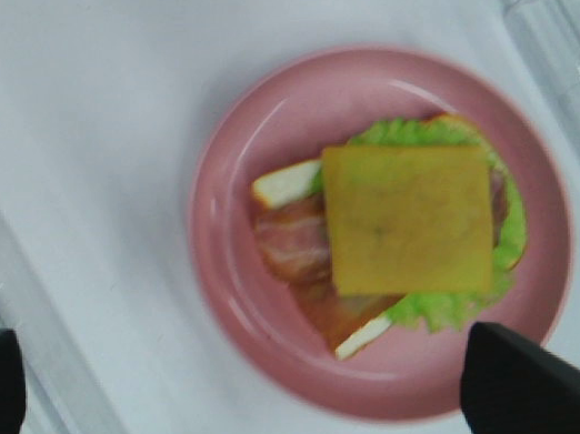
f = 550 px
Give your best guess for how wide the cheese slice located at [409, 217] is.
Answer:
0.086 metres or so.
depth of the pink plate
Answer:
I'd say 0.313 metres.
please estimate depth for the cheese slice located at [409, 217]
Answer:
The depth is 0.286 metres.
